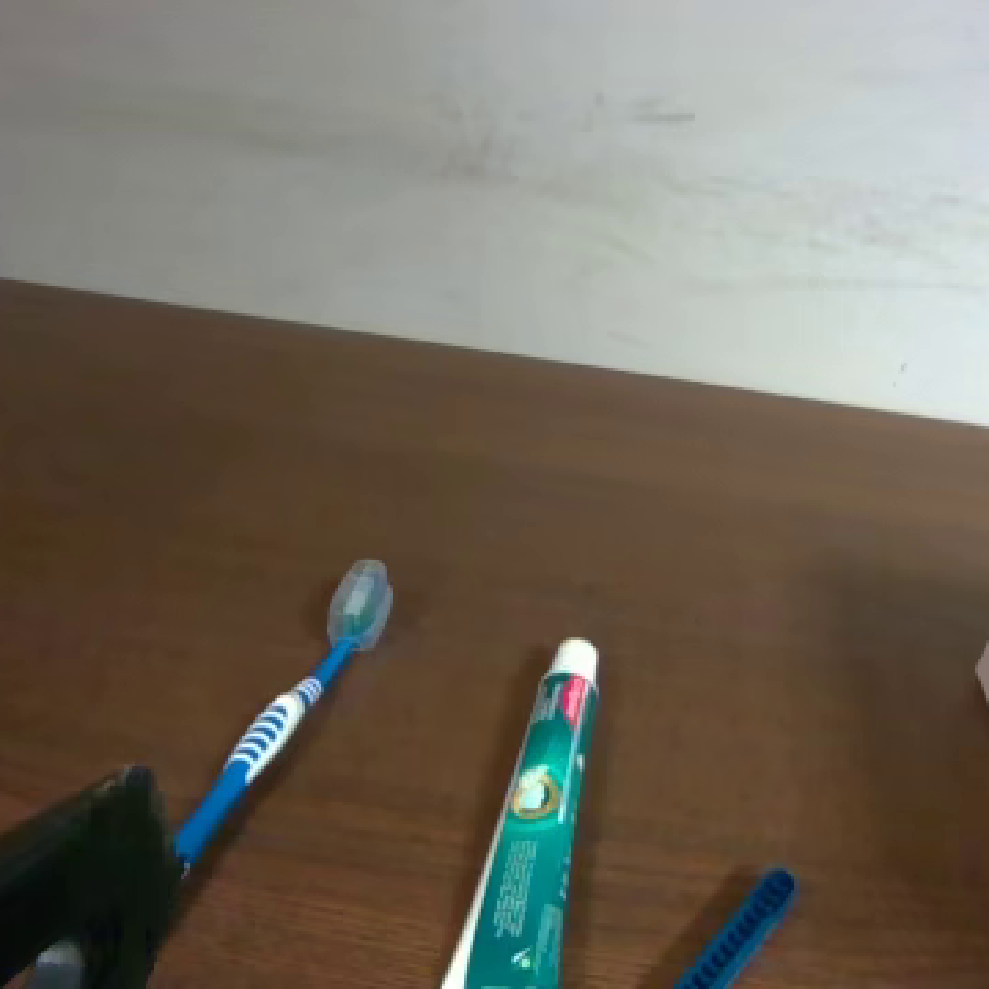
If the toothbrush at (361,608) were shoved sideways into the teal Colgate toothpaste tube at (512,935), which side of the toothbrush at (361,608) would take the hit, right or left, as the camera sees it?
right
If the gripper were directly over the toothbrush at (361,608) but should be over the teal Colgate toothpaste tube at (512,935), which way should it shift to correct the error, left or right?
right
